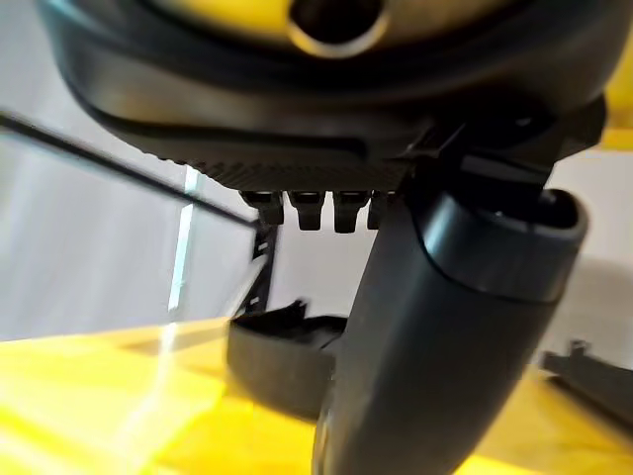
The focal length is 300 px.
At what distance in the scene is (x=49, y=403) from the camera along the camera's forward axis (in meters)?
0.17

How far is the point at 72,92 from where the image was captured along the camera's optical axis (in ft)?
0.20

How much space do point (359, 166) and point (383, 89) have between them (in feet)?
0.05

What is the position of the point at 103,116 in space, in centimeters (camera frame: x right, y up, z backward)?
(-4.7, 2.7, -6.2)

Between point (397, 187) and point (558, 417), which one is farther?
point (558, 417)

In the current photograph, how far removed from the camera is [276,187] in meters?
0.09

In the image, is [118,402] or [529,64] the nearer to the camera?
[529,64]

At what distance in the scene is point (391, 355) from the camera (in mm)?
60

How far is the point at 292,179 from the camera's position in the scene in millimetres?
77

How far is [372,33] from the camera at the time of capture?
4.3 centimetres

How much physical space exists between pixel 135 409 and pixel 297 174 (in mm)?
195

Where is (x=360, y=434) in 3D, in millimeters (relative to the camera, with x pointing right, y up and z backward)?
(7, -43, -70)

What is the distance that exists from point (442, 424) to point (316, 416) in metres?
0.14

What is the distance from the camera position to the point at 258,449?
0.495 ft

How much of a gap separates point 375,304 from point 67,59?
2.96 inches

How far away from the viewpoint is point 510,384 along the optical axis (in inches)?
2.32

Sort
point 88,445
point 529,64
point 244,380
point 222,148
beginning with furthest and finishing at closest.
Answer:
1. point 244,380
2. point 88,445
3. point 222,148
4. point 529,64

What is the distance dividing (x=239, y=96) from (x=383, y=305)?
4.9 cm

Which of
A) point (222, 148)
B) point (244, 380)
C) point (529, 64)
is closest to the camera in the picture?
point (529, 64)

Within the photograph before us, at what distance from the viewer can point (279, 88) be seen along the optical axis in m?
0.05

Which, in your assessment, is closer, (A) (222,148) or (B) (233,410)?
(A) (222,148)

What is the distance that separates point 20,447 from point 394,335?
0.587 ft

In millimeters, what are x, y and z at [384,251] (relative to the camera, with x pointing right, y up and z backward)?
(12, -1, -65)
